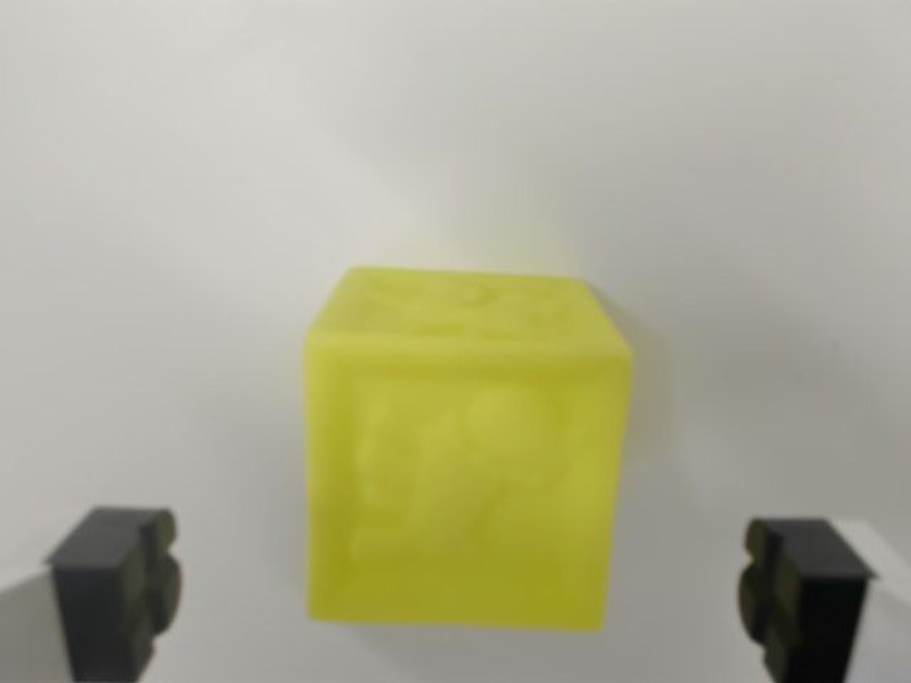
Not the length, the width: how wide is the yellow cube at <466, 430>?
For the yellow cube at <466, 430>, the width is 5.3 centimeters.
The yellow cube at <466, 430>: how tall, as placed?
As it sits, the yellow cube at <466, 430> is 5.1 centimeters tall.
